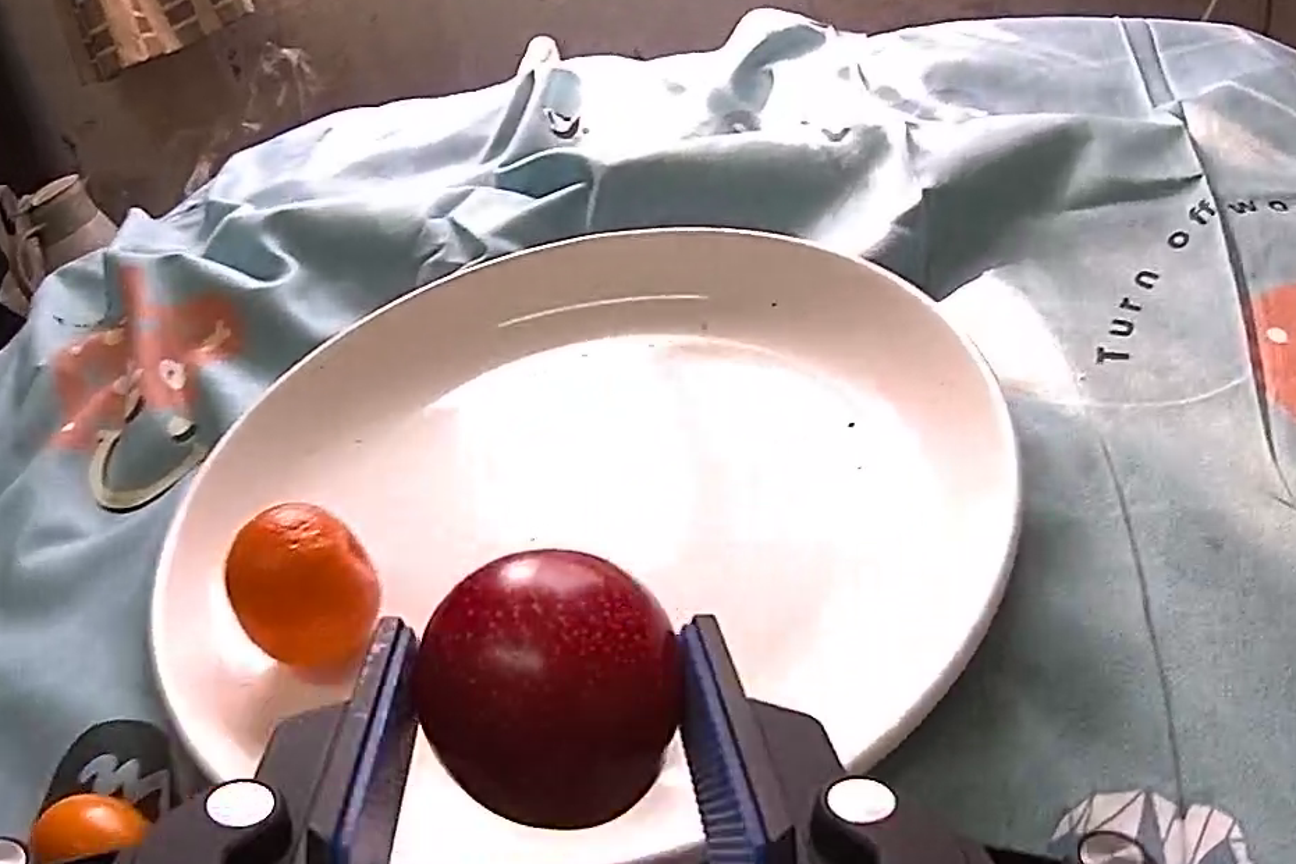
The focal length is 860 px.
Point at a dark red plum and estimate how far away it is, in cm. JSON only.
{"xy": [549, 686], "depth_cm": 10.5}
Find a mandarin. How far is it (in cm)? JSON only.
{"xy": [301, 580], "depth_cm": 21.4}
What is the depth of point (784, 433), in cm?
26.2
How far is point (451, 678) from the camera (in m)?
0.111
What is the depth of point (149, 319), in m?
0.400
